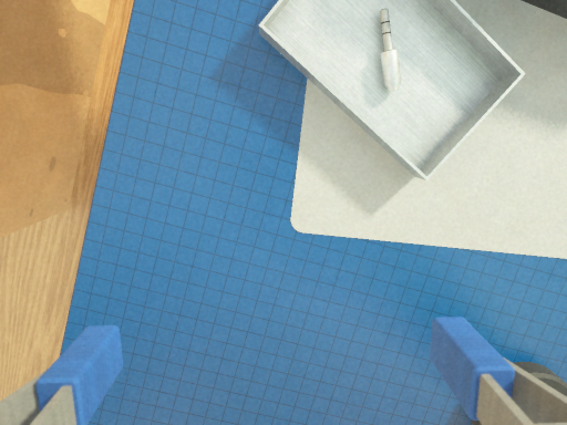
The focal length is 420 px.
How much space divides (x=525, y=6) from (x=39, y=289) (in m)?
1.233

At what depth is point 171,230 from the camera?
0.342 m

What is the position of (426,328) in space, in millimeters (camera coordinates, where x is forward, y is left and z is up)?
(370, -127, -102)

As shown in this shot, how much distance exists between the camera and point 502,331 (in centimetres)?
37.4

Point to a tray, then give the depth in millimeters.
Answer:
[431,69], 323 millimeters

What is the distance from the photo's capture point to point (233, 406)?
376mm

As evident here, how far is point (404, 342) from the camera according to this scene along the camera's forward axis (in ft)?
1.218

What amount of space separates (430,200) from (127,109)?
0.828ft

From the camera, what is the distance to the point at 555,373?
1.261ft

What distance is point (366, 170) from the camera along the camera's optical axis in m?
0.339

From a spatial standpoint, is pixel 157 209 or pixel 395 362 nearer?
pixel 157 209

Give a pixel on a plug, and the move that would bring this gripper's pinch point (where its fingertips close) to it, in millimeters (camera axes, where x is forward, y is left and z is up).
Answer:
(389,55), offset (211, -79, 145)

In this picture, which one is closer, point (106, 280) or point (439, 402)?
point (106, 280)

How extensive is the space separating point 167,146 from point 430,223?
0.223 meters

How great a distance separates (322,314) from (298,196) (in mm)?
107

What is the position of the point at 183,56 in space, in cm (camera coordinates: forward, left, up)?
(31.6, 7.6, 11.8)

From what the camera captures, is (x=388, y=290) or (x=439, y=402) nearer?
(x=388, y=290)

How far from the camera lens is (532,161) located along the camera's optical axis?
344mm

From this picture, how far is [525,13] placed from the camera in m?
0.321
